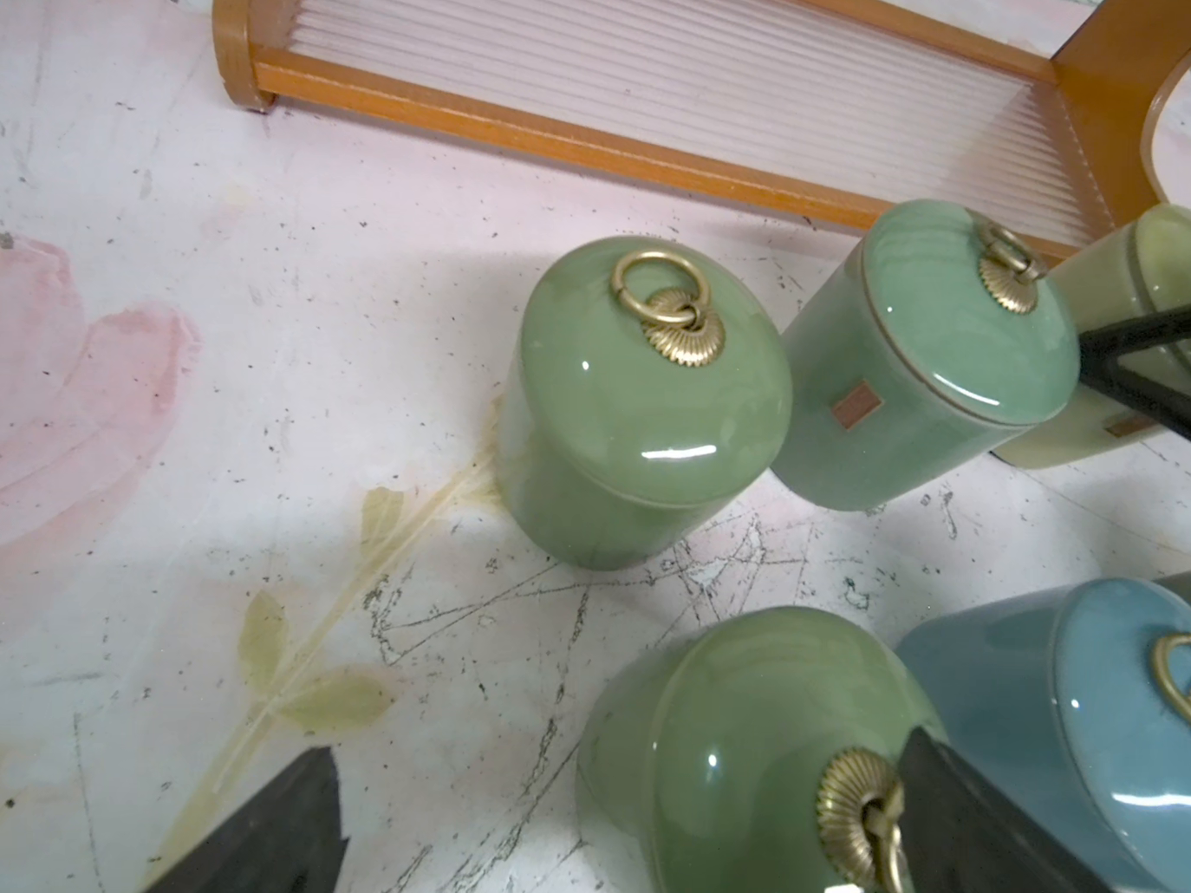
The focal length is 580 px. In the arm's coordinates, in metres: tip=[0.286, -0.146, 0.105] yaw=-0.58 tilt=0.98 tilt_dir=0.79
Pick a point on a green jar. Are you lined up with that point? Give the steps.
Green jar: pixel (719, 730)
Spot straight below the gripper: (538, 780)
Offset right in the image ≈ 0.023 m
Offset up in the image ≈ 0.008 m
Image right, in the arm's axes = (cos(yaw), sin(yaw)) = (cos(-0.58), sin(-0.58)) = (0.836, -0.548)
Image up, in the arm's axes = (-sin(yaw), cos(yaw)) = (0.548, 0.836)
Move = offset right · image right + offset up · image up = 0.023 · (0.836, -0.548) + 0.008 · (0.548, 0.836) = (0.024, -0.006) m
New position = tip + move = (0.286, -0.146) + (0.024, -0.006) = (0.310, -0.152) m
Distance to move = √(0.024² + (-0.006)²) = 0.025 m
Lined up (within 0.02 m)? 0.025 ≥ 0.02, so no
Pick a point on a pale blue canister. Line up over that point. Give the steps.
Pale blue canister: pixel (1107, 708)
Spot straight below the gripper: (538, 780)
Offset right in the image ≈ 0.126 m
Offset up in the image ≈ 0.013 m
Image right, in the arm's axes = (cos(yaw), sin(yaw)) = (cos(-0.58), sin(-0.58)) = (0.836, -0.548)
Image up, in the arm's axes = (-sin(yaw), cos(yaw)) = (0.548, 0.836)
Move = offset right · image right + offset up · image up = 0.126 · (0.836, -0.548) + 0.013 · (0.548, 0.836) = (0.112, -0.058) m
New position = tip + move = (0.286, -0.146) + (0.112, -0.058) = (0.398, -0.204) m
Distance to move = √(0.112² + (-0.058)²) = 0.126 m
Lined up already (within 0.02 m)? 0.126 ≥ 0.02, so no
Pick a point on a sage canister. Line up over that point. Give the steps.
Sage canister: pixel (645, 412)
Spot straight below the gripper: (538, 780)
Offset right in the image ≈ 0.007 m
Offset up in the image ≈ 0.071 m
Image right, in the arm's axes = (cos(yaw), sin(yaw)) = (cos(-0.58), sin(-0.58)) = (0.836, -0.548)
Image up, in the arm's axes = (-sin(yaw), cos(yaw)) = (0.548, 0.836)
Move = offset right · image right + offset up · image up = 0.007 · (0.836, -0.548) + 0.071 · (0.548, 0.836) = (0.045, 0.056) m
New position = tip + move = (0.286, -0.146) + (0.045, 0.056) = (0.331, -0.090) m
Distance to move = √(0.045² + 0.056²) = 0.072 m
Lined up already (within 0.02 m)? 0.072 ≥ 0.02, so no
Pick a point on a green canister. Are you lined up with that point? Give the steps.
Green canister: pixel (1170, 260)
Spot straight below the gripper: (538, 780)
Offset right in the image ≈ 0.202 m
Offset up in the image ≈ 0.153 m
Image right, in the arm's axes = (cos(yaw), sin(yaw)) = (cos(-0.58), sin(-0.58)) = (0.836, -0.548)
Image up, in the arm's axes = (-sin(yaw), cos(yaw)) = (0.548, 0.836)
Move = offset right · image right + offset up · image up = 0.202 · (0.836, -0.548) + 0.153 · (0.548, 0.836) = (0.253, 0.017) m
New position = tip + move = (0.286, -0.146) + (0.253, 0.017) = (0.539, -0.129) m
Distance to move = √(0.253² + 0.017²) = 0.254 m
Lined up (within 0.02 m)? 0.254 ≥ 0.02, so no
